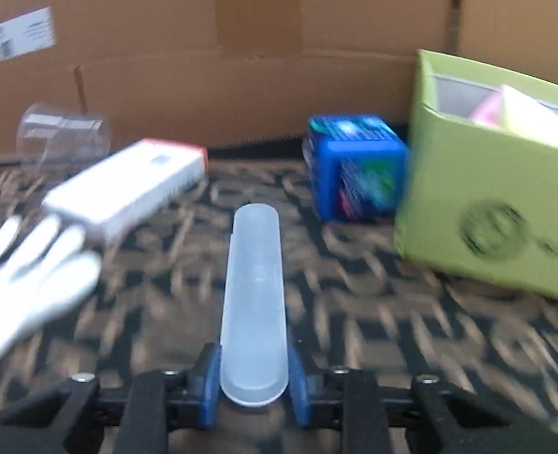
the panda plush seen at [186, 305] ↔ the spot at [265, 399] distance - not found
estimated depth of the spot at [240, 341] - 14 centimetres
the spot at [244, 103] or the spot at [156, 321] farther away - the spot at [244, 103]
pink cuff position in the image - not in the image
sensor-to-green box distance - 18 centimetres
